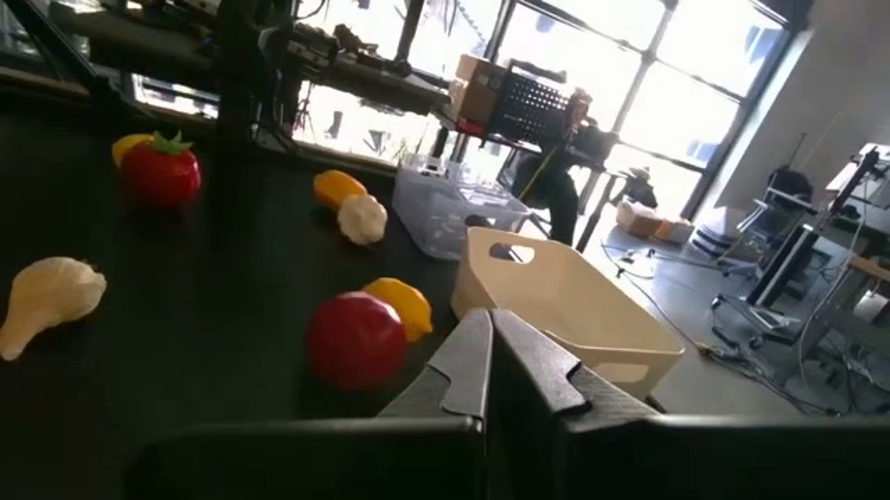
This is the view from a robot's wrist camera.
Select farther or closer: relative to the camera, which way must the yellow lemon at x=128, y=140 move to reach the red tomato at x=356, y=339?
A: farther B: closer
B
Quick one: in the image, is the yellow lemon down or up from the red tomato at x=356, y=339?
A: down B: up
B
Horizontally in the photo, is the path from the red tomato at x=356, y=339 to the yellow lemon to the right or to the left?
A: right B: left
B
